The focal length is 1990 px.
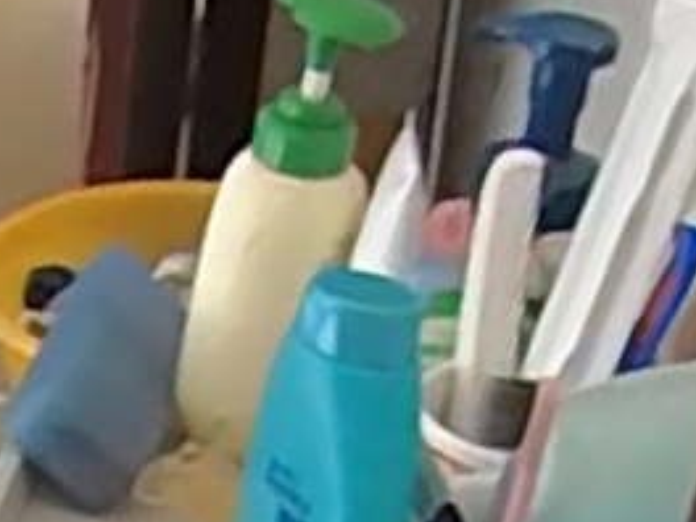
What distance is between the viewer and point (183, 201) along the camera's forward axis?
1408 mm

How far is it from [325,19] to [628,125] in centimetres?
11.9

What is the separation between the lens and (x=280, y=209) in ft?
2.404

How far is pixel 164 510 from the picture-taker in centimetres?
68.6

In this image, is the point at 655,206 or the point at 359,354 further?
the point at 655,206

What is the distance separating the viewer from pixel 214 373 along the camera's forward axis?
70.1 centimetres

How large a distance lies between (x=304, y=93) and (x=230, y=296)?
0.274 ft

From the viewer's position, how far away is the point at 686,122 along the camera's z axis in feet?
1.983

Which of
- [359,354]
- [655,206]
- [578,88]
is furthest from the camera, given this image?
[578,88]

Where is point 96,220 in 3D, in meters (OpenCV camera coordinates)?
(-0.177, -0.029, 1.399)

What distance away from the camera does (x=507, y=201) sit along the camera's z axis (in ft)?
2.231

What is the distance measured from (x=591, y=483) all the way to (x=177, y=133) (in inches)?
76.42

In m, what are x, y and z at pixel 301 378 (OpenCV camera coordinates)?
(-0.012, 0.031, 0.529)

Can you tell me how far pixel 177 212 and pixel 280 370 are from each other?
0.857 m

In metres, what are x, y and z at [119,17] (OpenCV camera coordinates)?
(-0.172, -0.185, 1.510)

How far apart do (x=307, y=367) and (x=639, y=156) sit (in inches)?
6.02

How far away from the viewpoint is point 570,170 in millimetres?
724

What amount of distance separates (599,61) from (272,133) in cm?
11.7

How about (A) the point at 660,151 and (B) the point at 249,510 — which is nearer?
(B) the point at 249,510

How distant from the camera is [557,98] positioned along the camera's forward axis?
73.9cm

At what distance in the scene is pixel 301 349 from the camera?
0.526 meters

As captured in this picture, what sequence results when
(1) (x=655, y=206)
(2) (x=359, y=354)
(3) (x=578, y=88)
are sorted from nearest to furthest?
(2) (x=359, y=354)
(1) (x=655, y=206)
(3) (x=578, y=88)

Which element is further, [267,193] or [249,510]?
[267,193]
